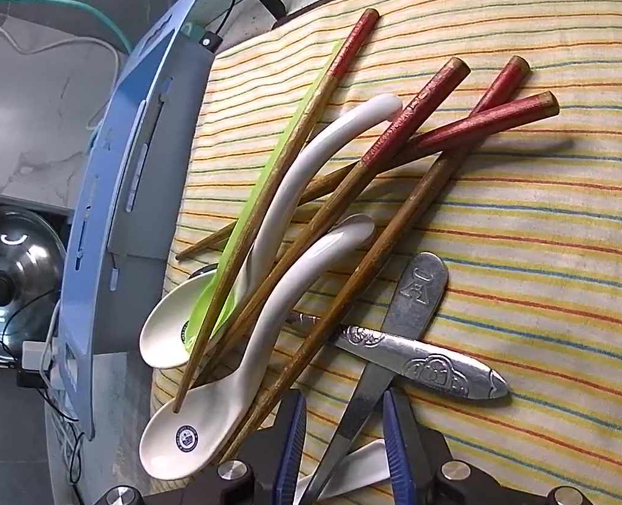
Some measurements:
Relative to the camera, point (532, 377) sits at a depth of 8.5 cm.
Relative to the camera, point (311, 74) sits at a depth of 18.1 cm.
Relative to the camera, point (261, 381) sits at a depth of 15.6 cm.
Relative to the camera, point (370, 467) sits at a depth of 11.2 cm.
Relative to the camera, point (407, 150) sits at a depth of 11.8 cm.
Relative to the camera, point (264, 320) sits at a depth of 14.0 cm.
